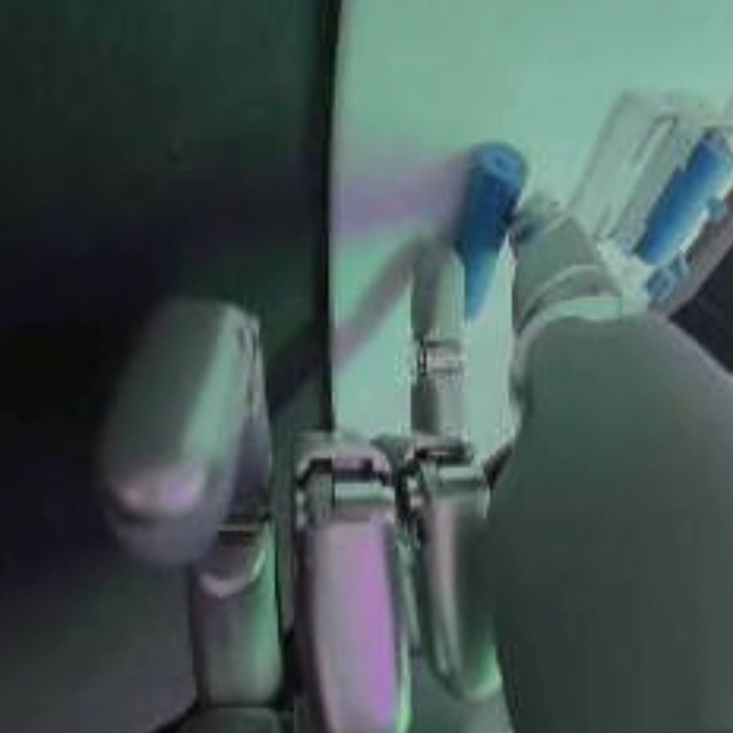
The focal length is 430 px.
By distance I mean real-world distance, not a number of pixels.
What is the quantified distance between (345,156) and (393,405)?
0.364 ft

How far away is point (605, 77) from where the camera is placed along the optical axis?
111 millimetres

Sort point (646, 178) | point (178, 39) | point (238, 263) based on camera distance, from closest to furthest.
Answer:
point (178, 39)
point (238, 263)
point (646, 178)

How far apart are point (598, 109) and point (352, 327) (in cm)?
10.4

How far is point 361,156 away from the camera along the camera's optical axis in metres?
0.096

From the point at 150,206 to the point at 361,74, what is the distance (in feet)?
0.153

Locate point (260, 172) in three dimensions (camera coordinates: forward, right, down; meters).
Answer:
(0.088, -0.024, -0.032)

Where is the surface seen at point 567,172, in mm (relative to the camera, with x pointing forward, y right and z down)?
(139, 71, -60)

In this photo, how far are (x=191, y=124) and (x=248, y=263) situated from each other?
3.3cm

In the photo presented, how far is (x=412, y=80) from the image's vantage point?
0.287 ft

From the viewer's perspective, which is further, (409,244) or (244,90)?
(409,244)

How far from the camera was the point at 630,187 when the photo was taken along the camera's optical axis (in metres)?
0.144

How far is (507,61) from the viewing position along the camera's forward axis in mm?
94

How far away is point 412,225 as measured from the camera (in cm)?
12.1

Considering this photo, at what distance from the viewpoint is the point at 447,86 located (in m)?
0.093

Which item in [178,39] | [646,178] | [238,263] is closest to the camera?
[178,39]

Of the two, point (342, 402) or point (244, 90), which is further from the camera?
point (342, 402)

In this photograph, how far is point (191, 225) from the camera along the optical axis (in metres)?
0.088

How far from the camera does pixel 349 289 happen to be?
0.124 metres

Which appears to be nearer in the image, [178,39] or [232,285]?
[178,39]

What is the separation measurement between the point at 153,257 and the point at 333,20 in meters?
0.052

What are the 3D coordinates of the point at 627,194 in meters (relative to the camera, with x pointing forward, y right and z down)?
(0.147, 0.104, -0.060)
